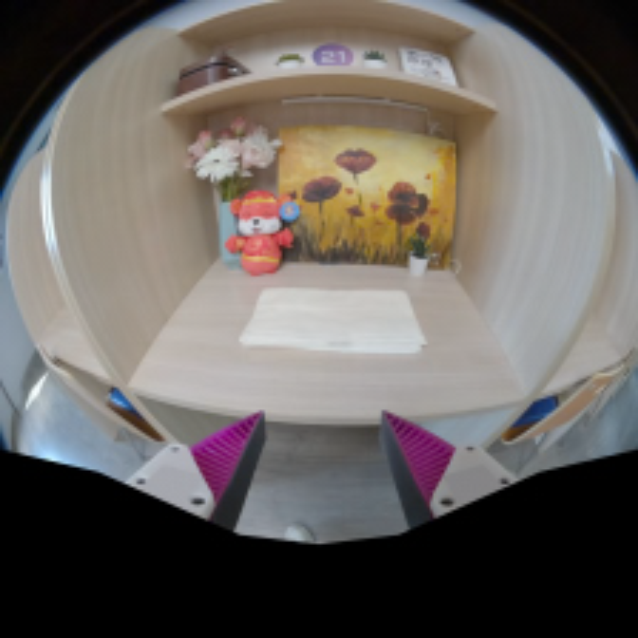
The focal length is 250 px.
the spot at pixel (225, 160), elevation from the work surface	0.317 m.
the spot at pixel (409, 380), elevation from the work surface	0.000 m.
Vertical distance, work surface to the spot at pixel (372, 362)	0.000 m.
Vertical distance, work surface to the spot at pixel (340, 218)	0.131 m.
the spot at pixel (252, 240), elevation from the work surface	0.099 m.
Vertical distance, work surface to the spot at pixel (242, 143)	0.357 m.
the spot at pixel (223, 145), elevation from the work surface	0.360 m.
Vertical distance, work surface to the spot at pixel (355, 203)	0.173 m.
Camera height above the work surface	0.325 m.
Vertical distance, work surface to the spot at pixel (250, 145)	0.346 m.
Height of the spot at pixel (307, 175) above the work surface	0.246 m.
